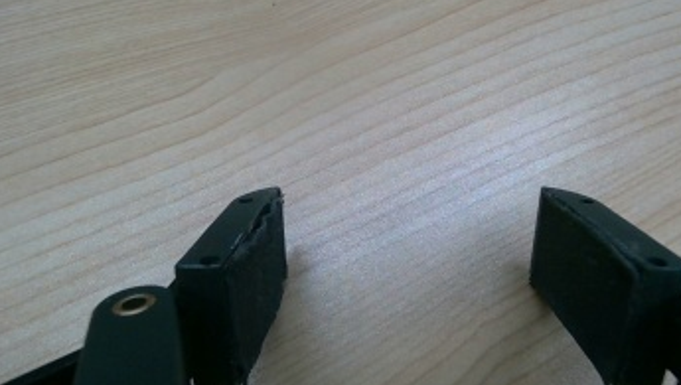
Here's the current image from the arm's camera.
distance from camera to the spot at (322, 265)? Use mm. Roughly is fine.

110 mm

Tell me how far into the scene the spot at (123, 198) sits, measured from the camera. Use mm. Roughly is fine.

123 mm

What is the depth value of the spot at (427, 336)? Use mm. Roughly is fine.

99 mm

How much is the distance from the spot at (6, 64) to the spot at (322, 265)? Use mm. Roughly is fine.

133 mm

